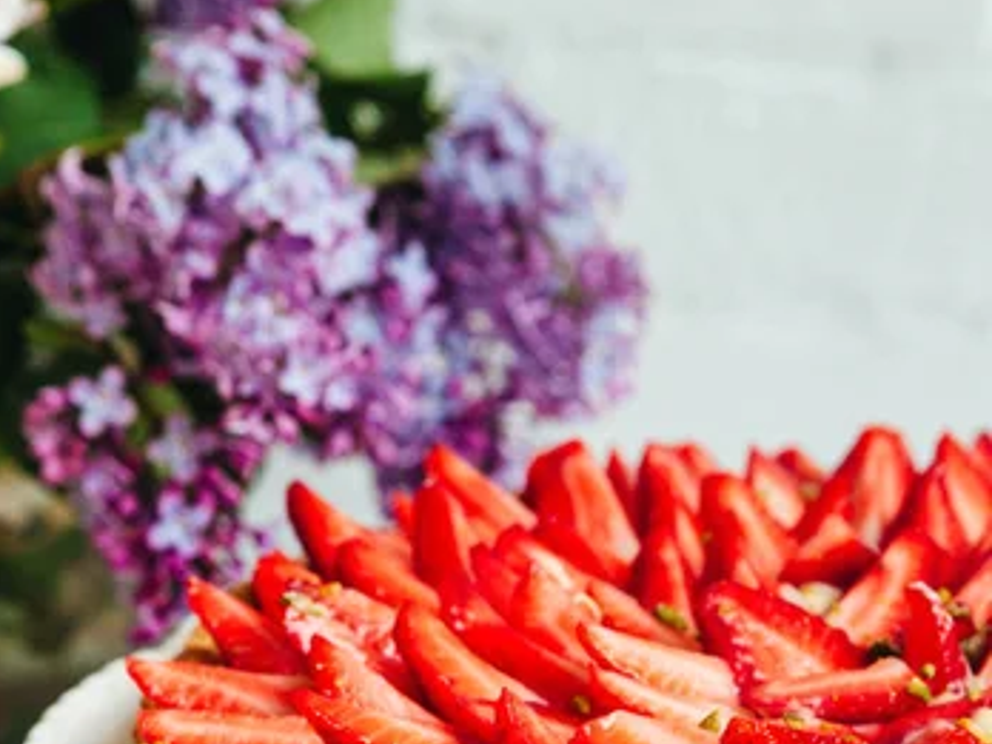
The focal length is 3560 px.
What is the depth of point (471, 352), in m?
0.869
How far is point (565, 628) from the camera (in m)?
0.738
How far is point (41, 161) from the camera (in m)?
0.823
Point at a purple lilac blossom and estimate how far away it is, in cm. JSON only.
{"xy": [520, 269], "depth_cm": 86.6}
